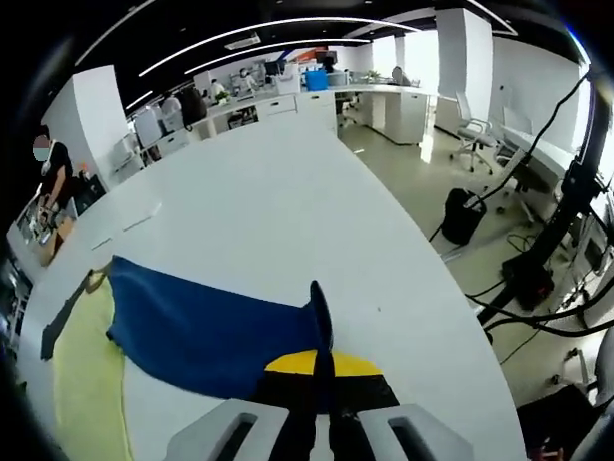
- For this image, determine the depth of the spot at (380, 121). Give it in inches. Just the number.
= 104.6
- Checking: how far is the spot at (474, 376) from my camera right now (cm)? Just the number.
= 9.5
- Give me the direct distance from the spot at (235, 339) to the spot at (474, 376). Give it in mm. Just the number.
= 201
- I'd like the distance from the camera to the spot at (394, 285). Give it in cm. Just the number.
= 17.0
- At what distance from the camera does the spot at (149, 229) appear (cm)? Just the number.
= 33.9
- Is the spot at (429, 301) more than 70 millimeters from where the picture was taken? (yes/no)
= yes
